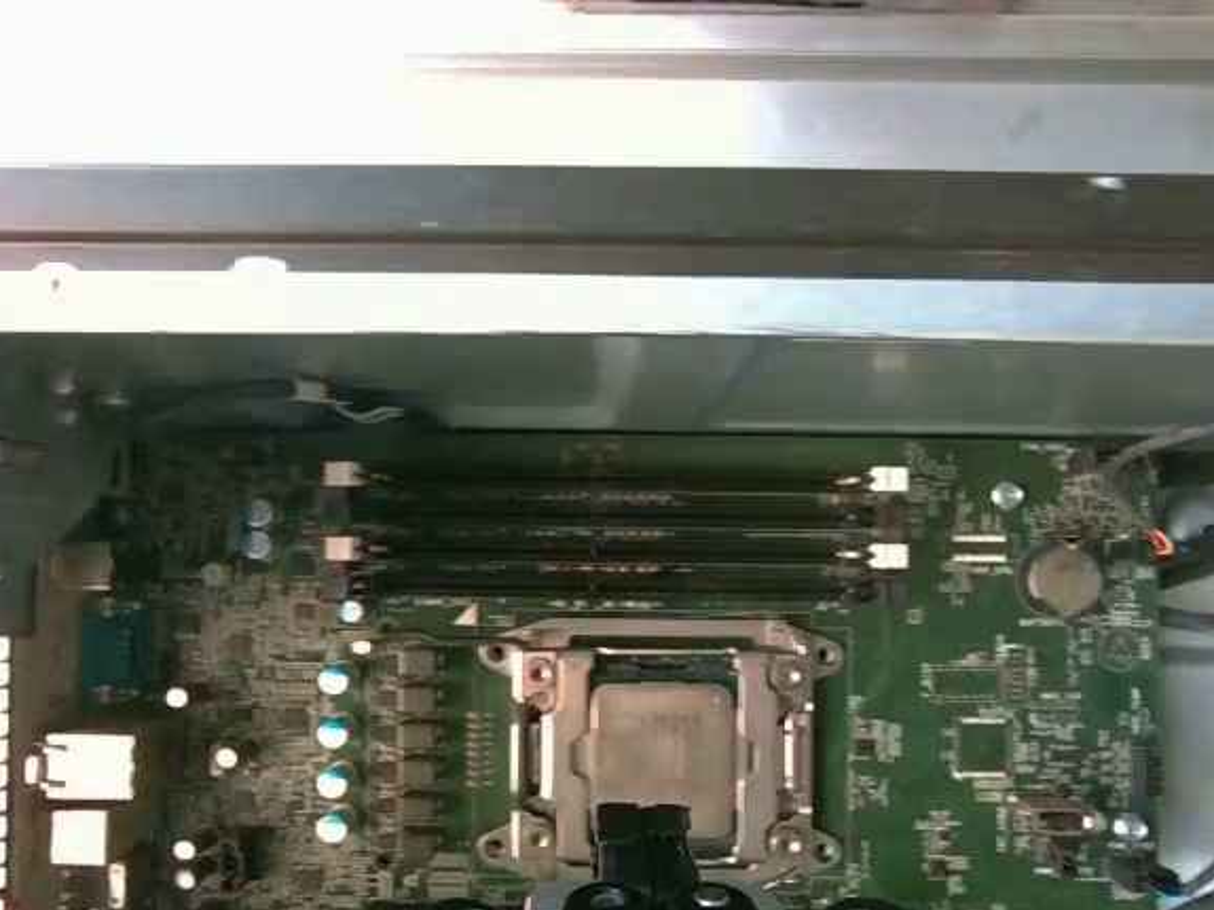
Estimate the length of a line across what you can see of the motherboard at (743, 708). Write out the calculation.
Physical size: about 28.1 cm
Endpoints: (171, 720), (1154, 700)
Apparent size = sqrt((1154 - 171)^2 + (720 - 700)^2) = 983 px
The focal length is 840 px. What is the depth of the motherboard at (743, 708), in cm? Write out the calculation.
Distance = focal length * physical size / apparent size = 840 * 28.1 / 983 = 24.0 cm
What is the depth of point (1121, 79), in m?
0.265
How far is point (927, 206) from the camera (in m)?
0.092
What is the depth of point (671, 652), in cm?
23.2
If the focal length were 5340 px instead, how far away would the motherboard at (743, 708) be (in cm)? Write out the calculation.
Distance = focal length * physical size / apparent size = 5340 * 28.1 / 983 = 152.6 cm
